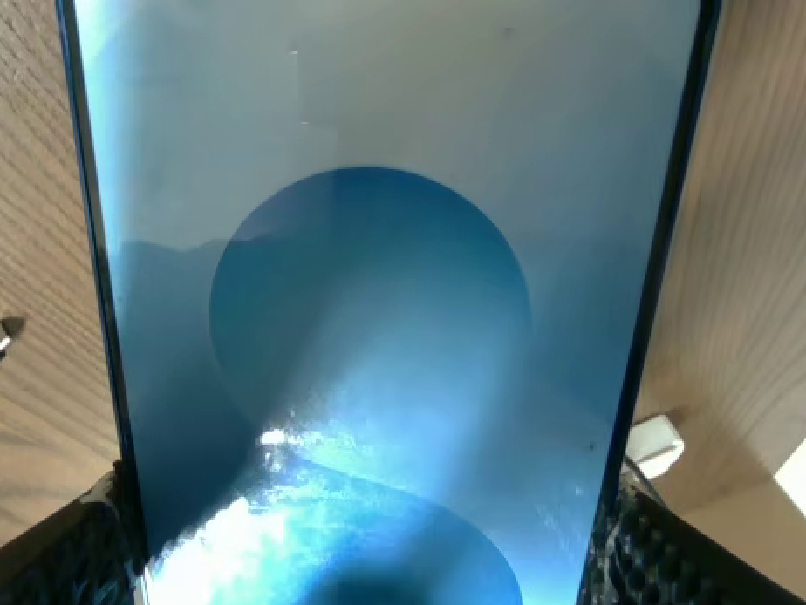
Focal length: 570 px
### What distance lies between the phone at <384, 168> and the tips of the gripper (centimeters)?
5.7

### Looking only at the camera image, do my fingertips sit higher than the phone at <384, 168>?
no

